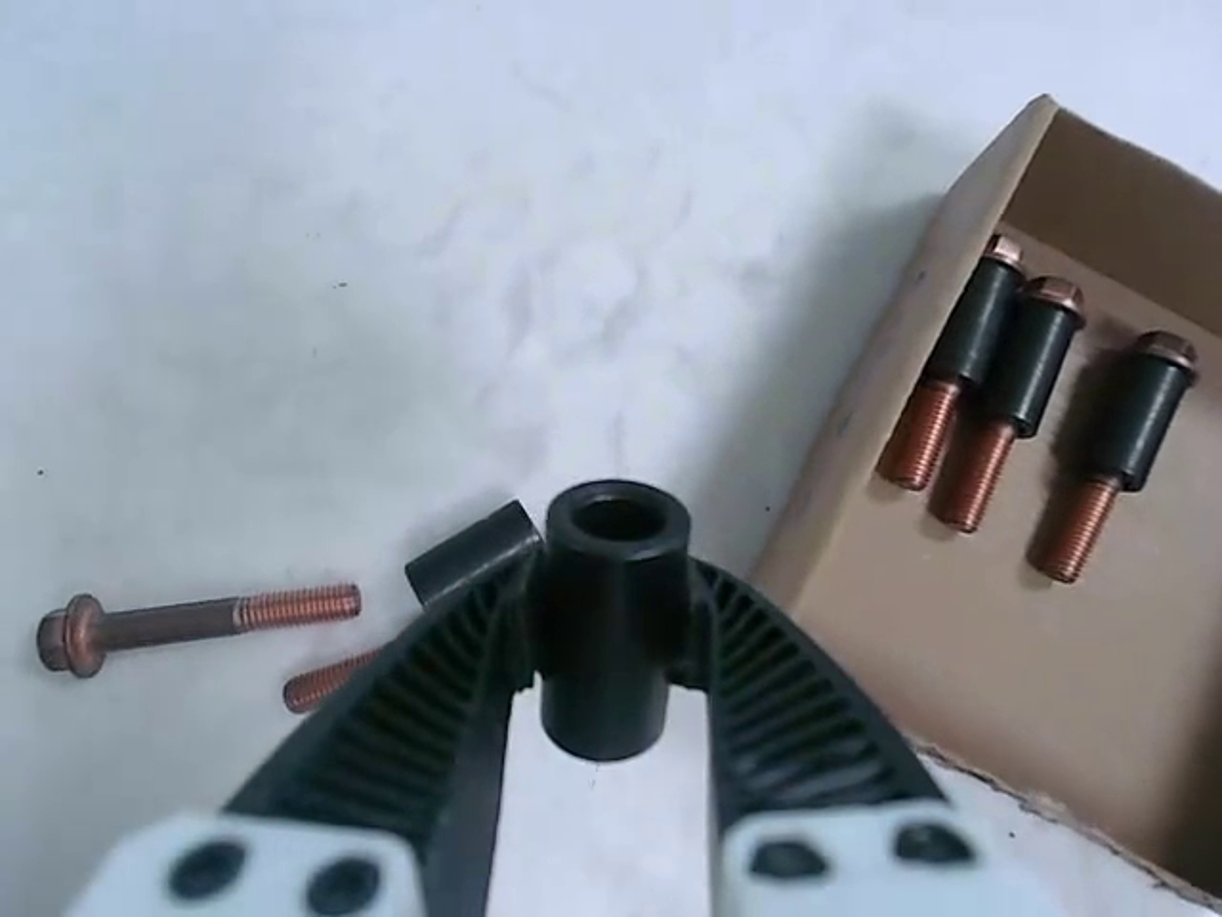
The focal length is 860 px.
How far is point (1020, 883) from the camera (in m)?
0.073
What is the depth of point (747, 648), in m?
0.110
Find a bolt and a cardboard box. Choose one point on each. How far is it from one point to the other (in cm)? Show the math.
Bolt: at (1156, 371), depth ≈ 24.2 cm
Cardboard box: at (1079, 692), depth ≈ 23.9 cm
Difference across the image ≈ 9.2 cm
Depth difference = 24.2 - 23.9 = 0.3 cm
Straight-line distance = sqrt(difference across the image^2 + depth difference^2) = sqrt(9.2^2 + 0.3^2) = 9.2 cm
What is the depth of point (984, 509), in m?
0.239
